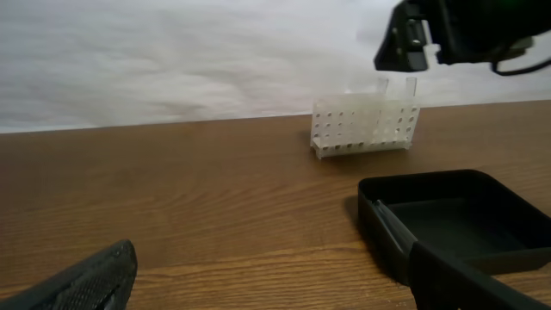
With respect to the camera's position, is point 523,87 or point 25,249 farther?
point 523,87

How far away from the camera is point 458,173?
1.213 feet

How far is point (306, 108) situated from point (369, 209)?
0.37m

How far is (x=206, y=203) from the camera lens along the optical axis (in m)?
0.38

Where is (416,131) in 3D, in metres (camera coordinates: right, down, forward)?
(0.305, -0.051, 0.577)

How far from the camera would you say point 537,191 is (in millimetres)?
402

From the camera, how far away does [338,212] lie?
14.46 inches

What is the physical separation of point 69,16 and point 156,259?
467mm

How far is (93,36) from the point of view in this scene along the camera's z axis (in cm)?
51.0

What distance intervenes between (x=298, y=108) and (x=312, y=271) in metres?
0.42

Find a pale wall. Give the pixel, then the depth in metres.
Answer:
(172, 52), 0.543 metres

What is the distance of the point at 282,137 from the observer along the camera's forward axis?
1.823 feet

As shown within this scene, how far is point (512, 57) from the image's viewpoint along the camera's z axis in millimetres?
254

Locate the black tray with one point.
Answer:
[448,219]

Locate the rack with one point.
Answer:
(366,127)

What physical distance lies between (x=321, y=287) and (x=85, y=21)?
577mm

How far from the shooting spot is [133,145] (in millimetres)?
529

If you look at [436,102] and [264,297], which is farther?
[436,102]

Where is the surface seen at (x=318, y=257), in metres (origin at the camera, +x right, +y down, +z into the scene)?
(0.054, 0.111, 0.305)

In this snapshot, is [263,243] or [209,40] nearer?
[263,243]
